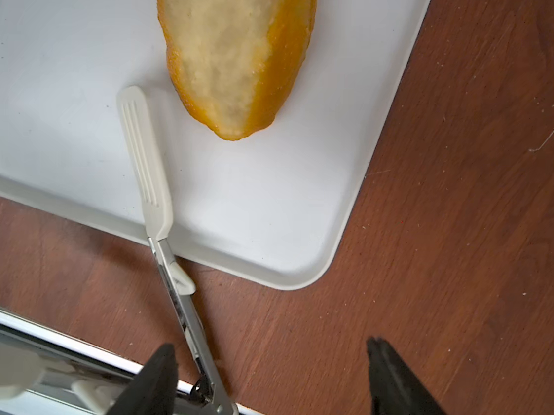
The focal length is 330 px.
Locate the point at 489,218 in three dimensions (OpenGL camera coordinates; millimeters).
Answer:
(170, -7, -268)

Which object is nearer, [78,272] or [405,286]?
[78,272]

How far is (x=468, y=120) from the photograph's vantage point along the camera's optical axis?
9.77 inches

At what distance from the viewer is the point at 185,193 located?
23.5 centimetres

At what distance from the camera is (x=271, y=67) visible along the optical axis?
17.3cm

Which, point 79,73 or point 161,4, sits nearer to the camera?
point 161,4

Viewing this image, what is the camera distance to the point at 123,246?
24.1 centimetres

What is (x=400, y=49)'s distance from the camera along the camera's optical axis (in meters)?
0.229

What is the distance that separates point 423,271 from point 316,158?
12.3cm

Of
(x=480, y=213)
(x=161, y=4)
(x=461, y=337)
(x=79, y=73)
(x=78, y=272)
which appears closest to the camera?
(x=161, y=4)

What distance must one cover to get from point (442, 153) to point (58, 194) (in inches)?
10.93

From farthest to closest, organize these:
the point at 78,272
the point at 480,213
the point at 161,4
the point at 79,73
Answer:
1. the point at 480,213
2. the point at 78,272
3. the point at 79,73
4. the point at 161,4

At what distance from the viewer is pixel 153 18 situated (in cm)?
20.7

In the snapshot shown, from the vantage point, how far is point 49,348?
10.39 inches

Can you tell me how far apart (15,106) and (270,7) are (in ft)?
0.580

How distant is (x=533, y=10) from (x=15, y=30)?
0.359 meters

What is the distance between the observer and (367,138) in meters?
0.240

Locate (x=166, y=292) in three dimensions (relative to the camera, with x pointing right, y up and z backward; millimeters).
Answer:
(-81, -56, -250)

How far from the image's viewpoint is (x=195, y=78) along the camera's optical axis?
173 mm

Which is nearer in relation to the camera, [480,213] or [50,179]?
[50,179]

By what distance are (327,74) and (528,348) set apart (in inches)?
10.96

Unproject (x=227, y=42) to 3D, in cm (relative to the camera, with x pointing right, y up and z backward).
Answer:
(-2.6, 8.1, -16.8)

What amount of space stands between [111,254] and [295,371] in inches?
6.47
